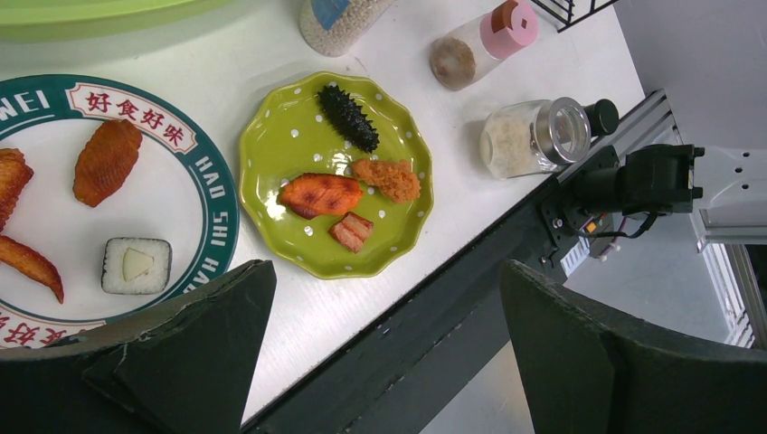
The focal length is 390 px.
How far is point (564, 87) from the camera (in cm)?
56.6
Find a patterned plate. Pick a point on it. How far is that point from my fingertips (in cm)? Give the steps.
Where the fingertips would meet: at (384, 269), depth: about 14.9 cm
Patterned plate: at (291, 145), depth: about 36.0 cm
Forward = object depth - fingertip depth = 36.0 - 14.9 = 21.1 cm
Right of the fingertips: about -8.7 cm
Down from the fingertips: about -8.8 cm
Total distance = sqrt(forward^2 + right^2 + down^2) = sqrt(21.1^2 + (-8.7)^2 + (-8.8)^2) = 24.5 cm
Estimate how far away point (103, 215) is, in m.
0.29
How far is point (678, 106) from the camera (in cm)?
70.5
